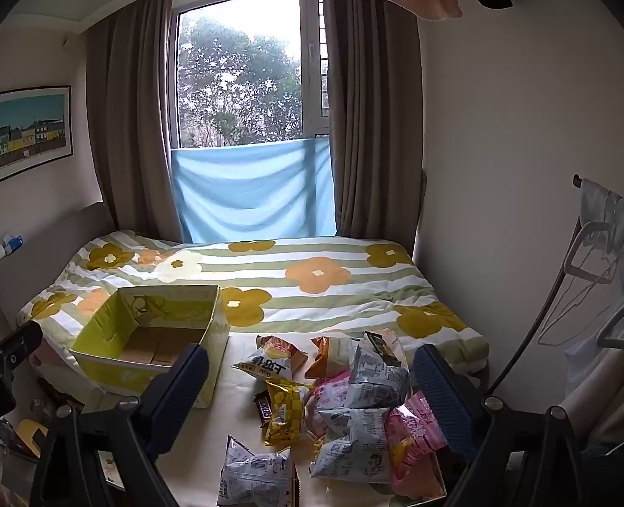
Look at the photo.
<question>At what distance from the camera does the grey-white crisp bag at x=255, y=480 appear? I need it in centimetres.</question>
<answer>24.3 cm</answer>
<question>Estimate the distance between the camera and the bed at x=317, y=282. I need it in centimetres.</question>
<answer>117.6 cm</answer>
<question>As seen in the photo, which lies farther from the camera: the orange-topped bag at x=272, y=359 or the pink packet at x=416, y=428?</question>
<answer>the orange-topped bag</answer>
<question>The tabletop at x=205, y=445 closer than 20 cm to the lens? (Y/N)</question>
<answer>N</answer>
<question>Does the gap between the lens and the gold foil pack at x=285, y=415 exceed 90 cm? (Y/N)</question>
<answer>N</answer>
